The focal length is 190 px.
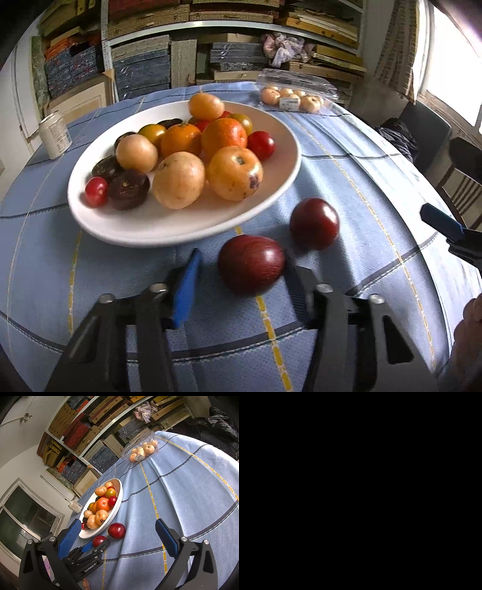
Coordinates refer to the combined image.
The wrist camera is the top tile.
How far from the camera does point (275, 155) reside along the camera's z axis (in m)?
0.189

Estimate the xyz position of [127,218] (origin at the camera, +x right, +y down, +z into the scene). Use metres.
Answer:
(-0.099, 0.012, 0.137)

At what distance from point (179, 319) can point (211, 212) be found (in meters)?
0.092

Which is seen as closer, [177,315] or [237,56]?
[177,315]

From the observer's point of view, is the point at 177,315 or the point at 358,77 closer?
the point at 177,315

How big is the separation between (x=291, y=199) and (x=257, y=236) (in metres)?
0.080

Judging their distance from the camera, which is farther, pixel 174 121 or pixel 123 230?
pixel 174 121

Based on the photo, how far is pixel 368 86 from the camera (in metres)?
1.030

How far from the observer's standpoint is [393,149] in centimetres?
28.2

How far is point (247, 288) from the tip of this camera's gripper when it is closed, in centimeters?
3.7

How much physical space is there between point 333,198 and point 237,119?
0.455ft

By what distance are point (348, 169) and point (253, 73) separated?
1177mm

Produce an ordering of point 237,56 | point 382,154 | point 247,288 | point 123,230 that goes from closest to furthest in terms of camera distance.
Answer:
point 247,288 < point 123,230 < point 382,154 < point 237,56

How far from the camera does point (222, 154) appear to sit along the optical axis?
0.459 feet

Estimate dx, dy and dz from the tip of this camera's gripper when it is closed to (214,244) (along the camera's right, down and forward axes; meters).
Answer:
(-0.020, -0.005, 0.009)

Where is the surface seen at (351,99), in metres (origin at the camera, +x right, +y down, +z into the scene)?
(0.981, -0.953, 1.257)

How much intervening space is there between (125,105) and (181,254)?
47.3cm

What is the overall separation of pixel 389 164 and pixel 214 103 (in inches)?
11.67

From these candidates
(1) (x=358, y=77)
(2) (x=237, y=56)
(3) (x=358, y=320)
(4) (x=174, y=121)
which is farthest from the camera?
(1) (x=358, y=77)

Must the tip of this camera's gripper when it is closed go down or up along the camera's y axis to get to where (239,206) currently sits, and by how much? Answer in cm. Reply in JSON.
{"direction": "up", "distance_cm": 3.4}

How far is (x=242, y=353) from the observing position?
0.089m

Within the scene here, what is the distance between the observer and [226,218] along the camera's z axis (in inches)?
5.50

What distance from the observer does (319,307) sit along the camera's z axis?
67 mm

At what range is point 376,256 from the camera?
0.136 metres

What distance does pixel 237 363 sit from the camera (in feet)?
0.277

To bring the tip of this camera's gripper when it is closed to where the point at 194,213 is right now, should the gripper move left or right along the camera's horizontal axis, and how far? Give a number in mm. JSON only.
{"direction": "left", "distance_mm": 39}

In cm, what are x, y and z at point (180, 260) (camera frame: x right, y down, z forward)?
(-4.6, 4.1, 12.8)
